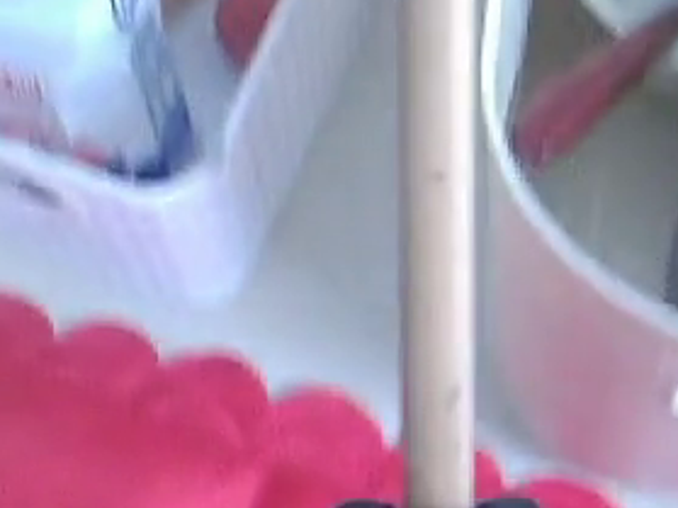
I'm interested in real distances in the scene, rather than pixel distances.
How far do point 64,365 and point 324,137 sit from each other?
0.366ft

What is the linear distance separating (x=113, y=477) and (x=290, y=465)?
51mm

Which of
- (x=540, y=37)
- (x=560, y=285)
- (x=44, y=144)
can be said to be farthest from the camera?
(x=540, y=37)

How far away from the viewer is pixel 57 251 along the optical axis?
0.381m

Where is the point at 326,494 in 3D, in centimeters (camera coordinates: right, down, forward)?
(-0.3, 6.9, 34.6)

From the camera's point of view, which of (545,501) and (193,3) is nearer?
(545,501)

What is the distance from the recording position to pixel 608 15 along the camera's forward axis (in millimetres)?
346

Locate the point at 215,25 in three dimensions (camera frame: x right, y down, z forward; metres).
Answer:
(-0.041, -0.075, 0.400)

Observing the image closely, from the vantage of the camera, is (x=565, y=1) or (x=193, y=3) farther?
(x=193, y=3)

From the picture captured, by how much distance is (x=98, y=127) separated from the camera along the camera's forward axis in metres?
0.329

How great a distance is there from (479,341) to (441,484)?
0.856ft

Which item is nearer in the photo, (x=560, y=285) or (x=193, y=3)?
(x=560, y=285)

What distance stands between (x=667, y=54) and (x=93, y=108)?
0.565ft

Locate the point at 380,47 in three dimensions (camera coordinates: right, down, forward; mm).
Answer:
(14, -72, 415)

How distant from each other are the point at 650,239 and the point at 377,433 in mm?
106

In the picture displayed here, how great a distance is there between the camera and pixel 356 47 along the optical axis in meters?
0.412

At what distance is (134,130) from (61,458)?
9.8 cm

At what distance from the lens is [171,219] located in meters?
0.310

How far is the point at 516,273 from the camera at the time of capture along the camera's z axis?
264 mm

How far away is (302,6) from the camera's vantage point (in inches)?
12.80

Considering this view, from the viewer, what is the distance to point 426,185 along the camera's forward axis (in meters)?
0.103

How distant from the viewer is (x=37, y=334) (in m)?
0.378

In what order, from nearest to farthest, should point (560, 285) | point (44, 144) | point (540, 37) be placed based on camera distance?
point (560, 285)
point (44, 144)
point (540, 37)
